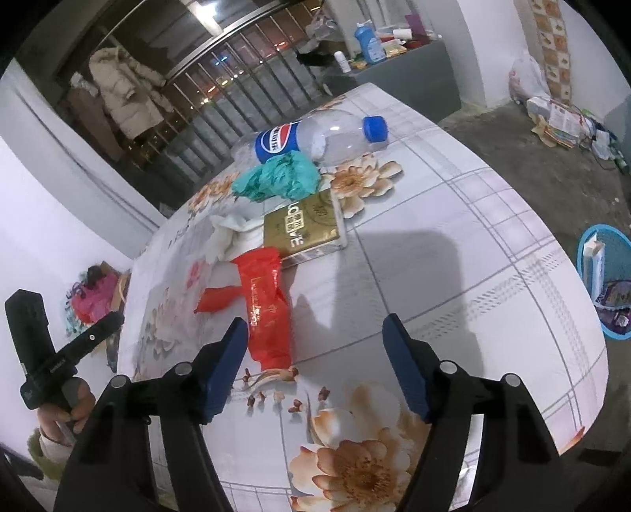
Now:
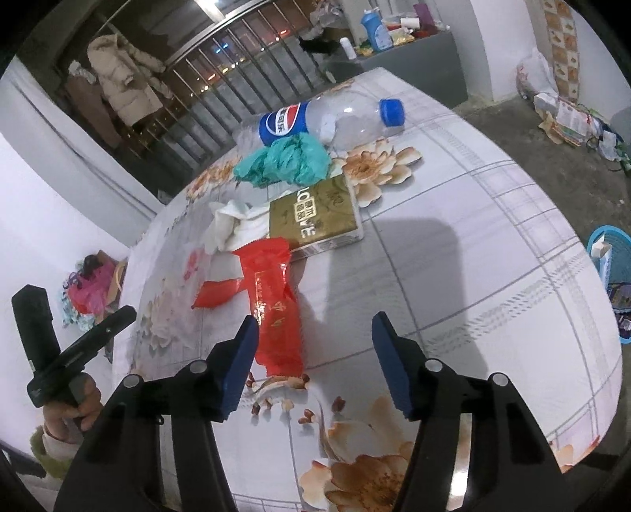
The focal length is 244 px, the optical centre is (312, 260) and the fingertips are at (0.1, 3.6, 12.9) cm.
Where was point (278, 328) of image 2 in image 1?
[271, 328]
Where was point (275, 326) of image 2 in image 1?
[269, 326]
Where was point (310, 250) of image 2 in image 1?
[300, 258]
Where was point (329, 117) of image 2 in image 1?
[319, 135]
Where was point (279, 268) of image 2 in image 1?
[271, 274]
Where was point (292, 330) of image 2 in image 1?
[283, 329]
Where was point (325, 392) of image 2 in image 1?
[312, 384]
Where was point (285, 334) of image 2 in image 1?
[277, 333]
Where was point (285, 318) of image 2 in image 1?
[278, 319]
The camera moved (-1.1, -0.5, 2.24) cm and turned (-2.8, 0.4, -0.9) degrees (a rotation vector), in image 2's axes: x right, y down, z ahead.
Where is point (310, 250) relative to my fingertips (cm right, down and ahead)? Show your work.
Same point in image 1: (300, 258)
Lens distortion: small
With the camera's turn undone = (300, 258) rotated by (2.8, -0.4, 0.9) degrees = (298, 246)
Disparity in x = 298 − 310 = -12 px
Pixels from centre = 298 − 312 = -14 px
Depth = (focal length × move right − pixels from centre × move ahead) / disparity = (244 × (-1.1) − (-14) × 2.24) / (-12) = (-268.4 − (-31.36)) / (-12) = -237.04 / (-12) = 19.8 cm
Right of the camera = (x − centre x) × depth / focal length = (310 − 312) × 19.8 / 244 = -0.2 cm
Down from the camera = (y − centre y) × depth / focal length = (250 − 260) × 19.8 / 244 = -0.8 cm
Offset = (right, down, depth) − fingertips = (-0.2, -0.8, 19.8) − (0.1, 3.6, 12.9) = (-0.3, -4.4, 6.9) cm
Would closing now pinch that exact spot? no
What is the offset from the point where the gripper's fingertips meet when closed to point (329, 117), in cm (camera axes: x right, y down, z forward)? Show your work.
Same point in image 1: (319, 135)
Lens distortion: too large to triangulate
Depth by eye ≈ 23.0 cm
Right of the camera ≈ 1.8 cm
Down from the camera ≈ -15.5 cm
Offset = (right, down, depth) − fingertips = (1.8, -15.5, 23.0) − (0.1, 3.6, 12.9) = (1.7, -19.1, 10.1) cm
Would closing now pinch that exact spot? no
